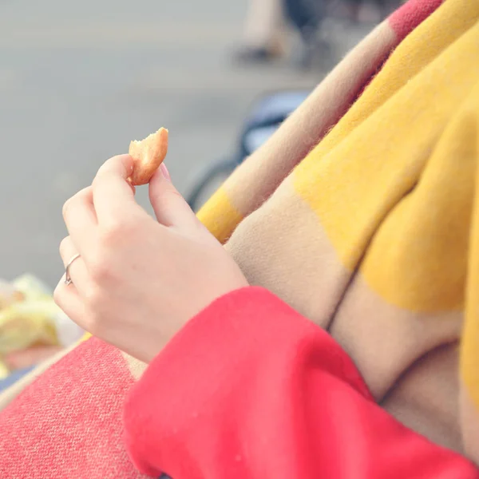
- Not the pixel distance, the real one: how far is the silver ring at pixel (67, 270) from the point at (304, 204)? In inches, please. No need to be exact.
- 6 inches.
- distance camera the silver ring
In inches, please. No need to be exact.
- 22 inches.
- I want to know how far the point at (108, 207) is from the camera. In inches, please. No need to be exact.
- 21 inches.
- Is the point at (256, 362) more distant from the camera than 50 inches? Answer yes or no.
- No.
